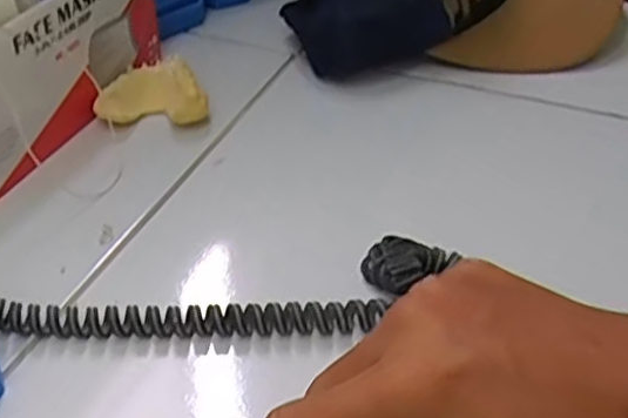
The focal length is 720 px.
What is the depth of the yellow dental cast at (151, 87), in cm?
45.9
